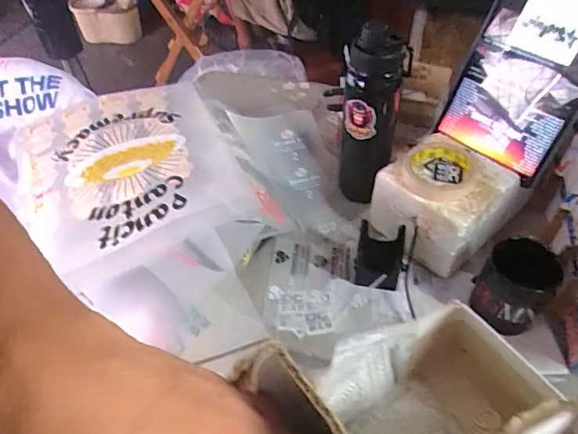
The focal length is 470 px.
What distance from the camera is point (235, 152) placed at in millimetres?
639

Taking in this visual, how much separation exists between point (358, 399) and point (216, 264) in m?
0.274

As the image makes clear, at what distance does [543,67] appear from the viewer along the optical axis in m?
0.606

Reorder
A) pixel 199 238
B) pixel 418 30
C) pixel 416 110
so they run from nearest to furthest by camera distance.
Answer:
pixel 199 238, pixel 416 110, pixel 418 30

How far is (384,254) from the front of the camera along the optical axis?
24.82 inches

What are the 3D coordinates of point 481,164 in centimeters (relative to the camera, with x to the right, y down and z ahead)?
(26.1, -7.1, 63.2)

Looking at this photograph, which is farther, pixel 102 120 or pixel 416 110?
pixel 416 110

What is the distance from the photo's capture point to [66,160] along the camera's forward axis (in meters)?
0.632

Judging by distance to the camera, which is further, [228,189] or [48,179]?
[48,179]

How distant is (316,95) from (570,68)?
47.5 cm

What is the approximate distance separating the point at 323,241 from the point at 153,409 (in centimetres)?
53.6

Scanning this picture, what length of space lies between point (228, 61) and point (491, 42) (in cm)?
132.6

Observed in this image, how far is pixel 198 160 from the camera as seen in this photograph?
59.1cm

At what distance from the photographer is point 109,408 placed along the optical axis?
6.82 inches

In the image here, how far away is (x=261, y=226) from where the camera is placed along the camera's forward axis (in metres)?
0.537

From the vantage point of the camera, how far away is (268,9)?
5.890ft

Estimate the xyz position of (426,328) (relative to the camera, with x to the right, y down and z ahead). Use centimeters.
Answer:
(8.3, 6.7, 28.1)

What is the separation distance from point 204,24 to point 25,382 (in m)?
2.265

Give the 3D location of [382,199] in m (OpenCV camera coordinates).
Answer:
(0.127, -0.024, 0.633)

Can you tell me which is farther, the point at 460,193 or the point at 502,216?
the point at 502,216

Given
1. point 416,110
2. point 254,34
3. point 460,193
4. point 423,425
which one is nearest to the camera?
point 423,425

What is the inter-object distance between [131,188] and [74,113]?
0.705ft

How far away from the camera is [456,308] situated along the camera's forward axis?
276 millimetres
